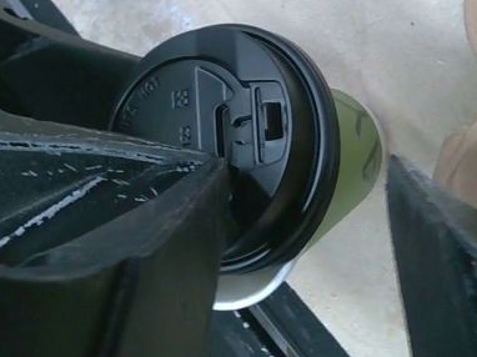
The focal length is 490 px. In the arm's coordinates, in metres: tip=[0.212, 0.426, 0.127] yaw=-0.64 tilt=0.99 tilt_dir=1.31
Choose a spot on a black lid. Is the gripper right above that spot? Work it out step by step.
Black lid: at (235, 94)
Where the gripper would land: (306, 167)
Error right in the picture ~ -0.021 m
Error up in the picture ~ 0.022 m
Picture right, in the arm's axes = (cos(yaw), sin(yaw)) = (cos(-0.64), sin(-0.64)) = (0.802, -0.597)
Picture up, in the arm's axes = (-sin(yaw), cos(yaw)) = (0.597, 0.802)
Move = error right * picture right + error up * picture up = -0.021 * (0.802, -0.597) + 0.022 * (0.597, 0.802) = (-0.004, 0.030) m
Target = tip + move = (0.212, 0.426) + (-0.004, 0.030) = (0.208, 0.456) m
Length of the move = sqrt((-0.004)**2 + 0.030**2) = 0.030 m
Lined up (within 0.02 m)? 0.030 >= 0.02, so no
